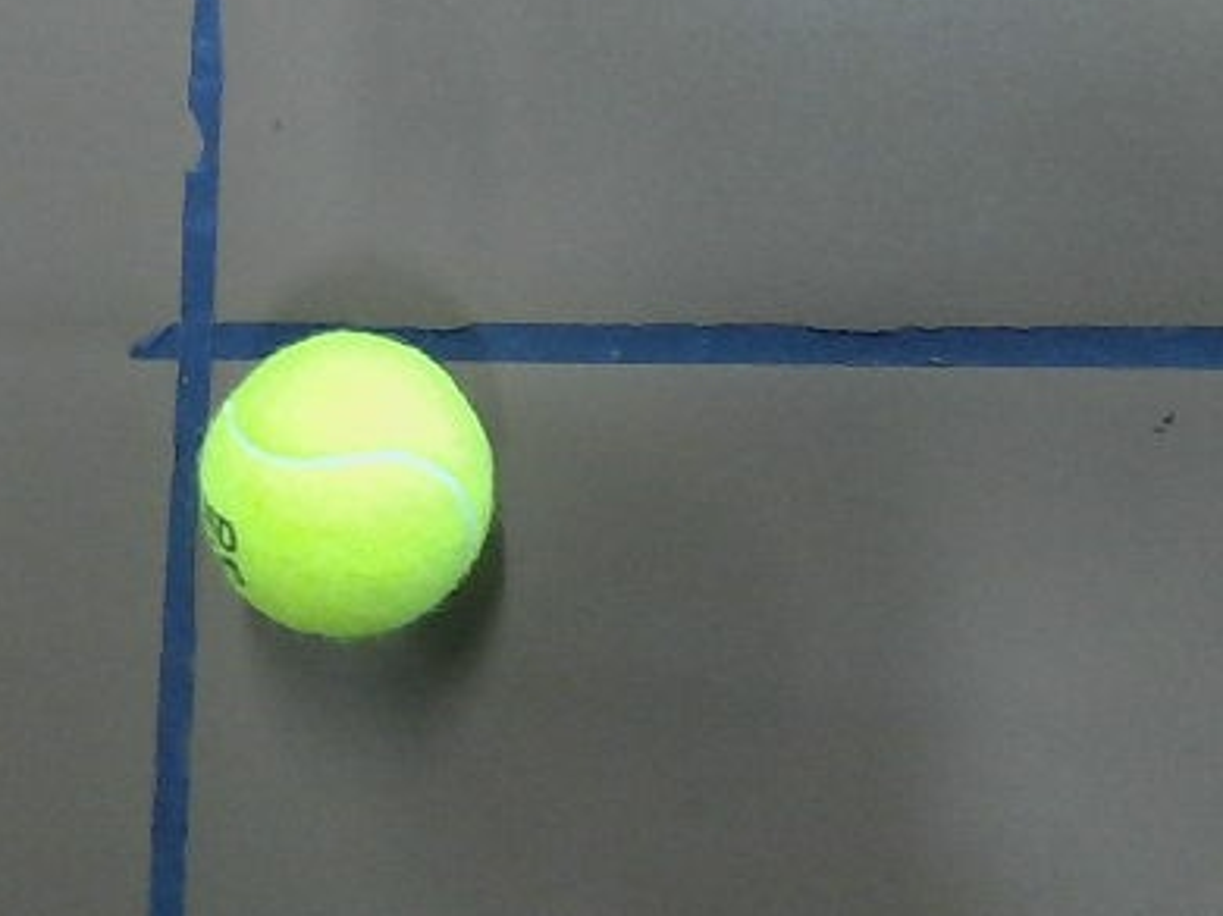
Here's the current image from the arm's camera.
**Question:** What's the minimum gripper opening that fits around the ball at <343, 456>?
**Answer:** 0.064m.

